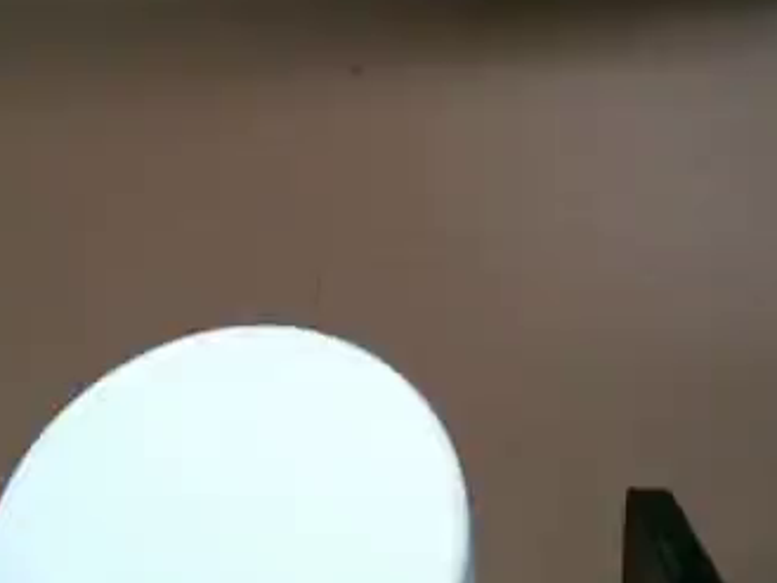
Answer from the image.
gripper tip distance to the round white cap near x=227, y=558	5.2 centimeters
